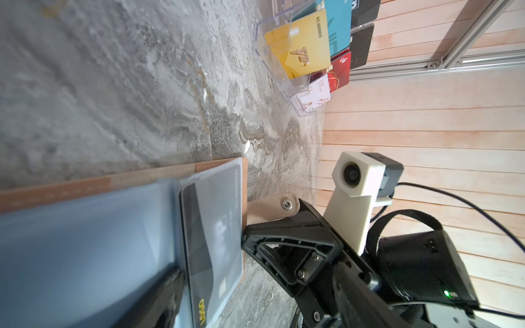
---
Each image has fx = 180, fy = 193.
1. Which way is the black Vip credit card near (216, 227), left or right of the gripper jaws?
Left
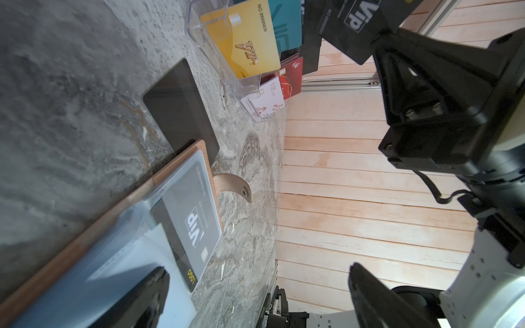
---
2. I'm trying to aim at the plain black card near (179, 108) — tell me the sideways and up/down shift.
Left by 5.4 centimeters, up by 6.5 centimeters
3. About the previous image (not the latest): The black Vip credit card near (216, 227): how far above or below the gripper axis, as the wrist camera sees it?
Up by 0.5 centimeters
